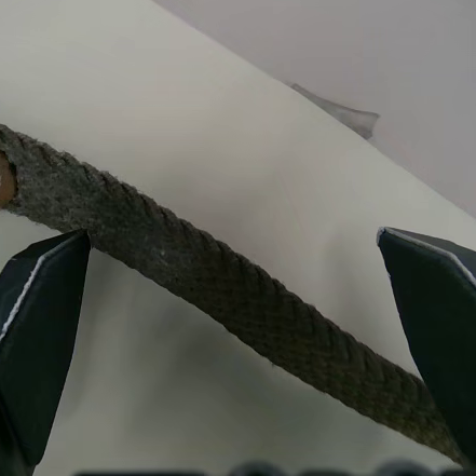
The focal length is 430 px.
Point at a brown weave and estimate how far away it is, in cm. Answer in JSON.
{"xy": [64, 194], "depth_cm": 9.5}
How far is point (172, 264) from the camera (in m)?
0.09
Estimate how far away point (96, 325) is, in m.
0.10
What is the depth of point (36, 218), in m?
0.10
